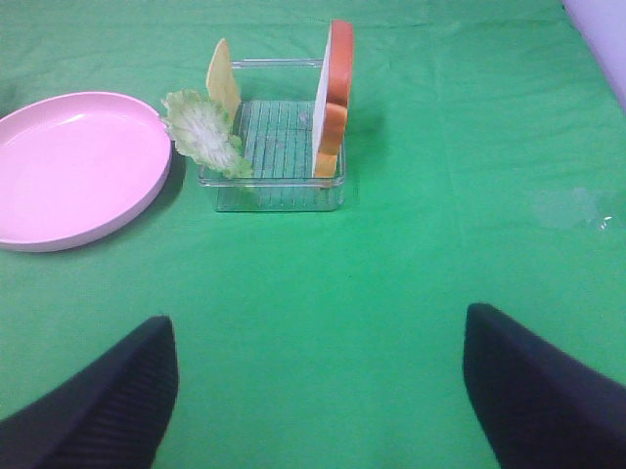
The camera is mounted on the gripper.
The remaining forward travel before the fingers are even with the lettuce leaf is 349mm.
